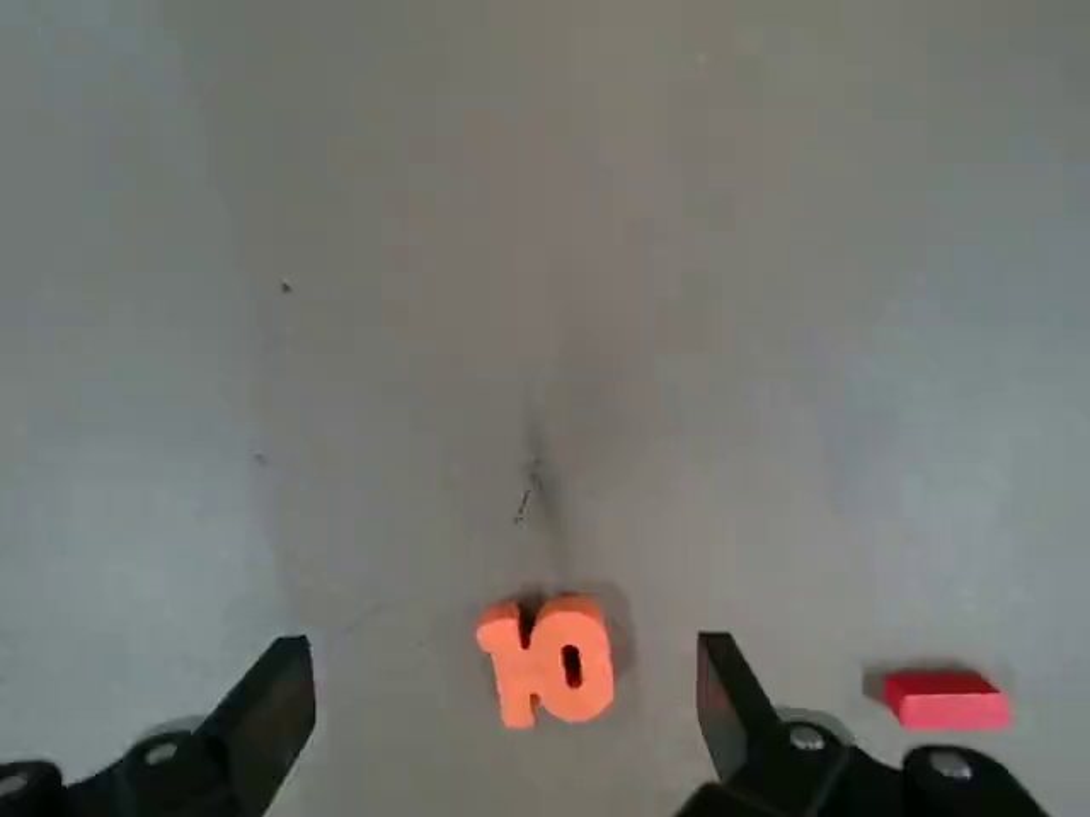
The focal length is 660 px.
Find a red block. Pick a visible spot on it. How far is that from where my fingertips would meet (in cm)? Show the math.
Where the fingertips would meet: pixel (511, 642), depth ~ 15.6 cm
Red block: pixel (959, 702), depth ~ 19.9 cm
Forward = object depth - fingertip depth = 19.9 - 15.6 = 4.3 cm
Right of the fingertips ~ 13.4 cm
Down from the fingertips ~ 3.4 cm
Total distance = sqrt(forward**2 + right**2 + down**2) = sqrt(4.3**2 + 13.4**2 + 3.4**2) = 14.5 cm
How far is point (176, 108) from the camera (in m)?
0.200
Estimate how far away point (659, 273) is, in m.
0.198
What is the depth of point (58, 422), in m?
0.215
